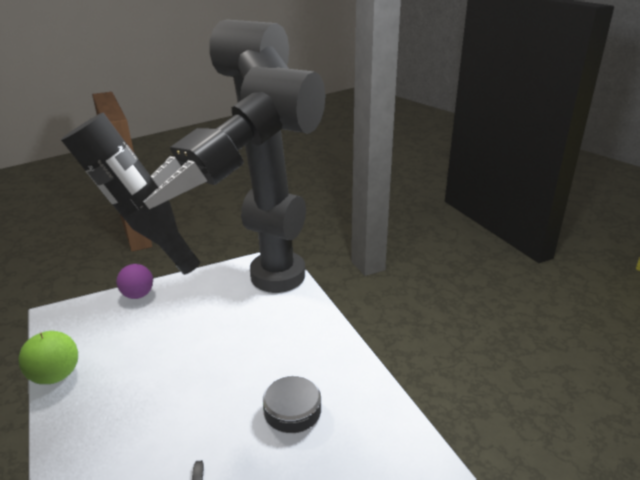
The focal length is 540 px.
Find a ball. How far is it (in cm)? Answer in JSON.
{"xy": [134, 281], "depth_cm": 100.5}
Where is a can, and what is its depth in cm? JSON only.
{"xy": [292, 404], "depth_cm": 76.5}
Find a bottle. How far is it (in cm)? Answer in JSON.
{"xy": [128, 187], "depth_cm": 66.9}
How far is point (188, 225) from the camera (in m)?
2.77
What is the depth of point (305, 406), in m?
0.76
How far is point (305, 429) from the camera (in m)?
0.76
